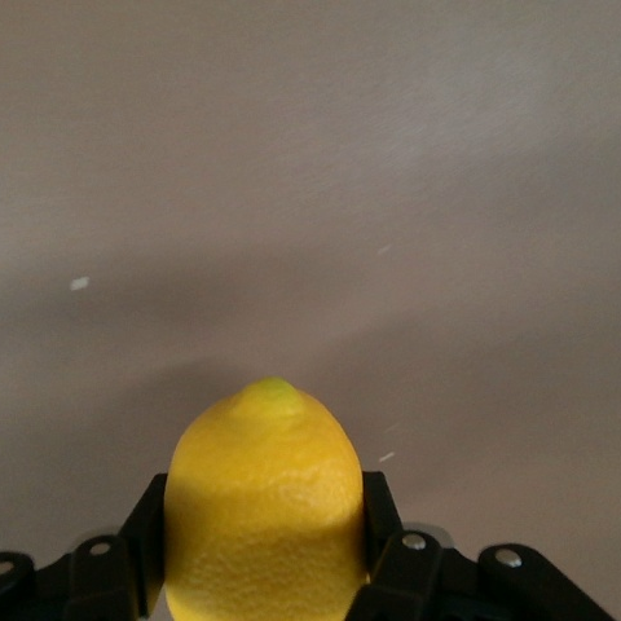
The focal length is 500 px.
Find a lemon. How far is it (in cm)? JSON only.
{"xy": [263, 497], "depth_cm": 12.3}
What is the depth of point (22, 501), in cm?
22.7
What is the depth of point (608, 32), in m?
0.20
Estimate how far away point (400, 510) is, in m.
0.24
